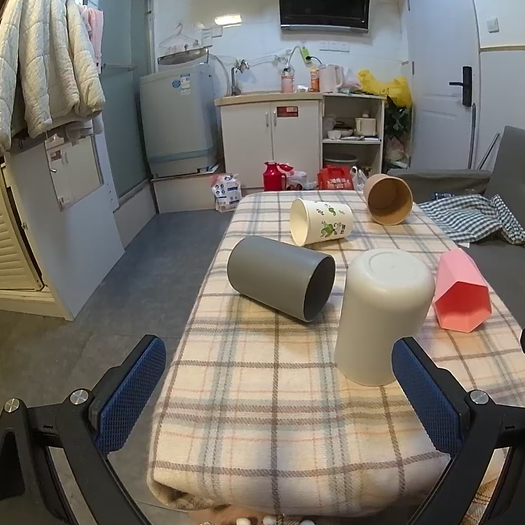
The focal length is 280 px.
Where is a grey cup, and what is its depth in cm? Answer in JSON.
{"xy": [291, 279], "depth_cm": 25.7}
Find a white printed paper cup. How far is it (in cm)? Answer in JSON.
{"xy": [314, 220], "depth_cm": 38.6}
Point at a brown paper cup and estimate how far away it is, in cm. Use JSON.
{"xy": [389, 198], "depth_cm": 51.4}
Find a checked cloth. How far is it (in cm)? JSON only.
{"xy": [259, 423], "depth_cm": 18.8}
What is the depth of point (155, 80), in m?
1.486
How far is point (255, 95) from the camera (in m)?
1.674
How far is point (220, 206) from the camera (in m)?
1.931
